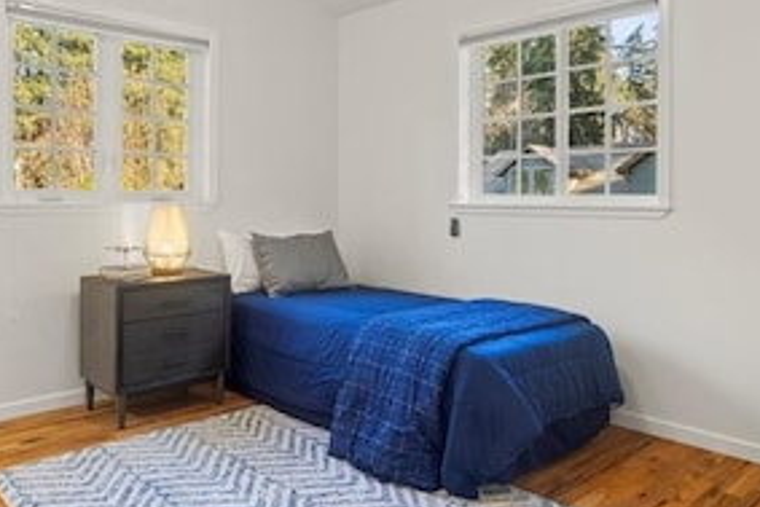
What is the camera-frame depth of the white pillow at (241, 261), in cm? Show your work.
Edges: (233, 230), (247, 293)
True span parallel to the image plane ~ 39.0 cm
Span in pixels = sqrt((247 - 233)**2 + (293 - 230)**2) = 65 px
Focal length ~ 700 px
Depth = focal length * true span / span in pixels = 700 * 39.0 / 65 = 420.0 cm
